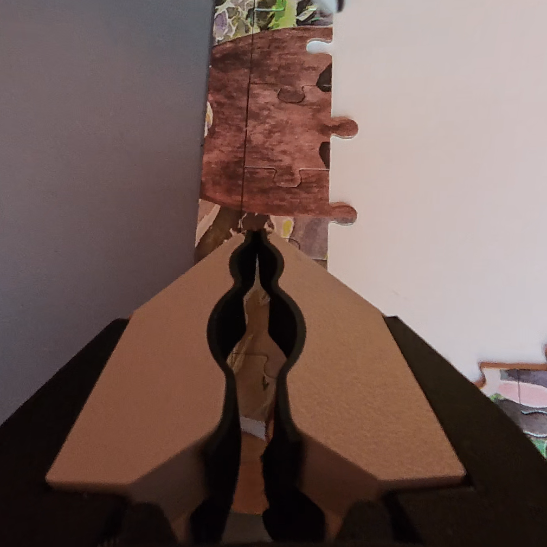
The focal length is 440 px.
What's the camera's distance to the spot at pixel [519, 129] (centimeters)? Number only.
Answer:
16.6
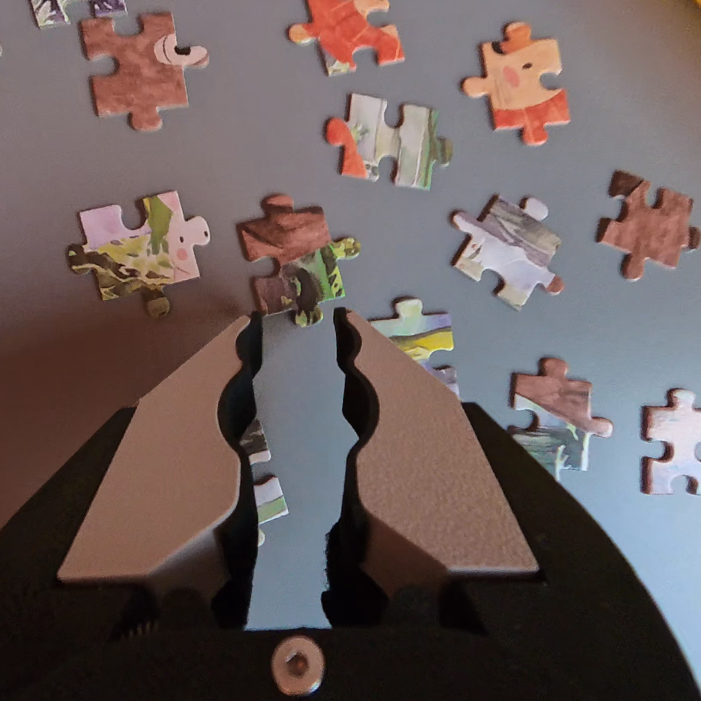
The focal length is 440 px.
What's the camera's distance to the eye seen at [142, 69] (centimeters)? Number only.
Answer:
15.2
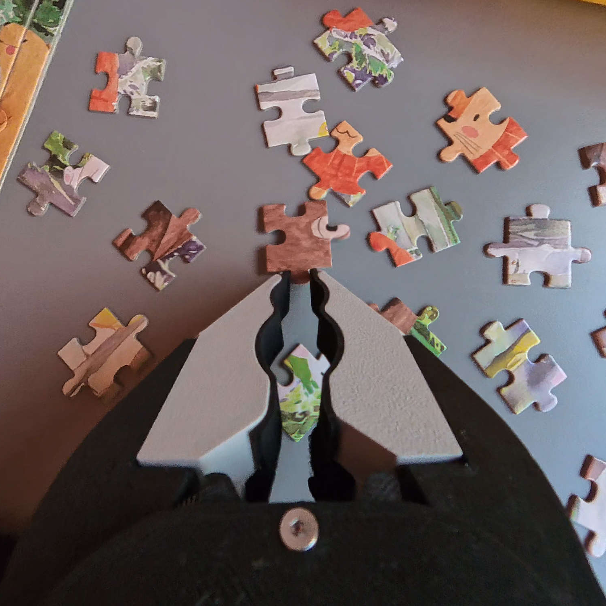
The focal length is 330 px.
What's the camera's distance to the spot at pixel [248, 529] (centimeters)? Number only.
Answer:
5.0
